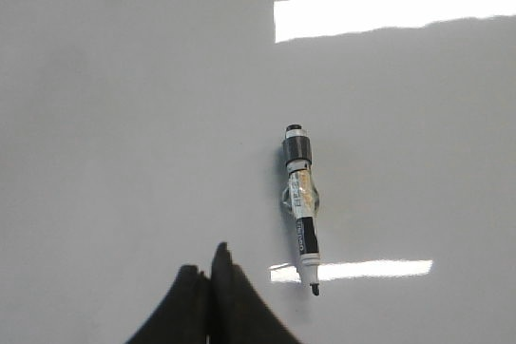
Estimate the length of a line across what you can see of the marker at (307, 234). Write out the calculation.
True size ≈ 13.8 cm
Edge pixels: (294, 124), (315, 294)
Size in pixels = √((315 - 294)² + (294 - 124)²) = 171 px
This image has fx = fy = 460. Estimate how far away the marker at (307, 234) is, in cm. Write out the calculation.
Depth = focal length × true size / size in pixels = 460 × 13.8 / 171 = 37.1 cm
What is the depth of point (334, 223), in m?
0.387
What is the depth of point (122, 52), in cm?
43.8
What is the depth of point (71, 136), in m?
0.421
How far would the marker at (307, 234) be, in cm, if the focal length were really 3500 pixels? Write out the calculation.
Depth = focal length × true size / size in pixels = 3500 × 13.8 / 171 = 282.5 cm
